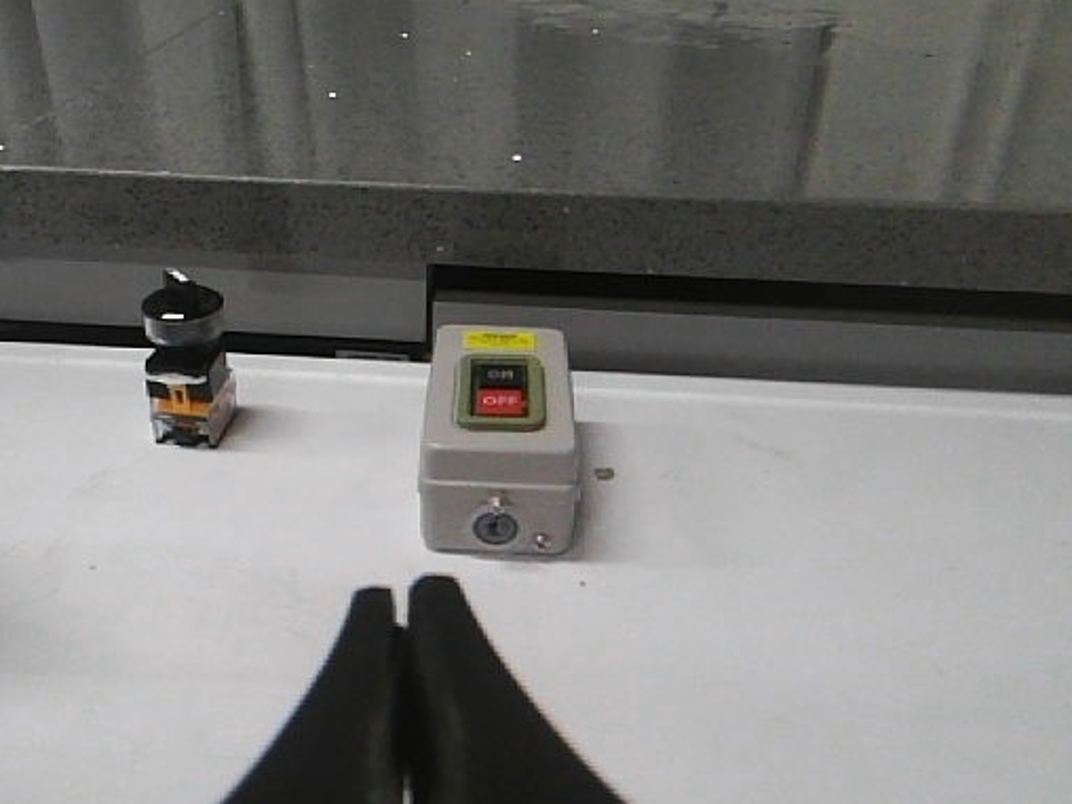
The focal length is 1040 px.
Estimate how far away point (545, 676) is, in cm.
34.1
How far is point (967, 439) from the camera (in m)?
0.468
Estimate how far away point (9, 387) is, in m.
0.508
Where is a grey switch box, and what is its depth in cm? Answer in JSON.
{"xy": [499, 477], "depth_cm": 37.4}
